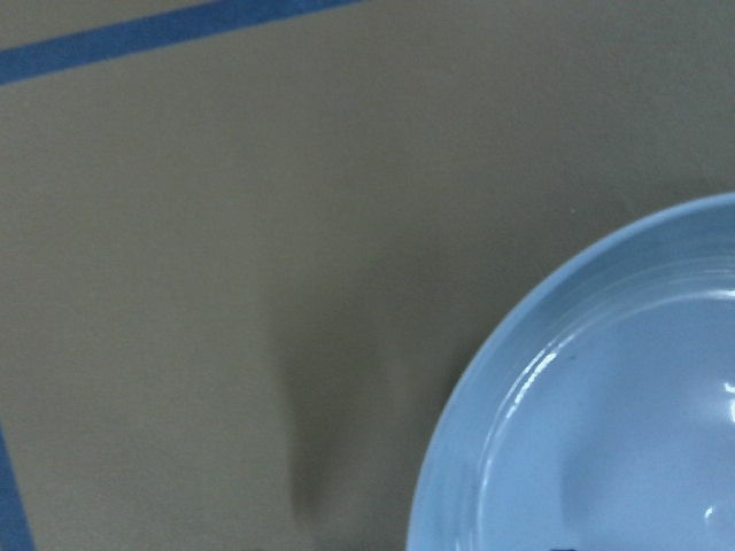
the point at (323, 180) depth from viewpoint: 15.9 cm.
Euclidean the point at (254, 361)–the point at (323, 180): 5.8 cm.
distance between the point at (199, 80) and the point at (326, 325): 8.2 cm.
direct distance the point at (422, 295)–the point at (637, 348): 6.9 cm.
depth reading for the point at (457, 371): 16.8 cm.
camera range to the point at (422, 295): 16.3 cm.
